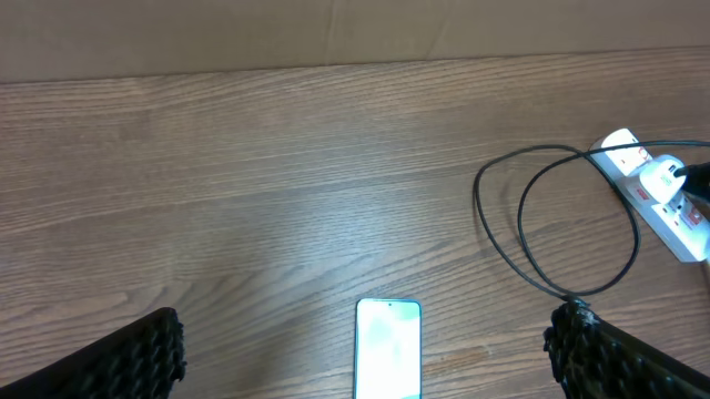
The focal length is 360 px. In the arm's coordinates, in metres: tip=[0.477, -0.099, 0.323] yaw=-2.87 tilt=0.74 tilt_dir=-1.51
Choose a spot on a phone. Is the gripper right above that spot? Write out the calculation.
Phone: at (388, 325)
Where the gripper would land: (298, 303)
Offset right in the image ≈ 0.102 m
Offset up in the image ≈ -0.023 m
Image right, in the arm's axes = (cos(yaw), sin(yaw)) = (cos(-2.87), sin(-2.87)) = (-0.963, -0.268)
Image up, in the arm's axes = (-sin(yaw), cos(yaw)) = (0.268, -0.963)
Move = offset right * image right + offset up * image up = 0.102 * (-0.963, -0.268) + (-0.023) * (0.268, -0.963) = (-0.104, -0.005) m
New position = tip + move = (0.477, -0.099) + (-0.104, -0.005) = (0.373, -0.104) m
Length of the move = sqrt((-0.104)^2 + (-0.005)^2) = 0.104 m
Lined up (within 0.02 m)? 0.104 >= 0.02, so no
